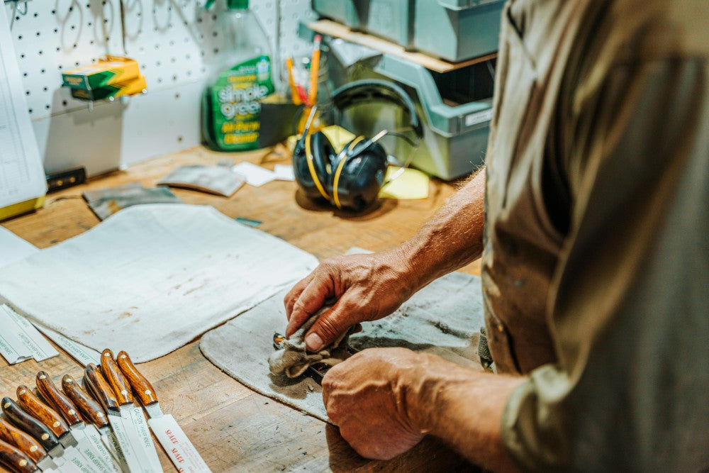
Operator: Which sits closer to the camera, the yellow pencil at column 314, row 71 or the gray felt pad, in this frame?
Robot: The gray felt pad.
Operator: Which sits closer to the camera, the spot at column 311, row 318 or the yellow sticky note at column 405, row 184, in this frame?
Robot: The spot at column 311, row 318.
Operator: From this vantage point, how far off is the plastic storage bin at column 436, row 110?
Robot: ~1.56 m.
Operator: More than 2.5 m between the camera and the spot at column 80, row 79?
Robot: Nope.
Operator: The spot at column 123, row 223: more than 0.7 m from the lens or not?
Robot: Yep.
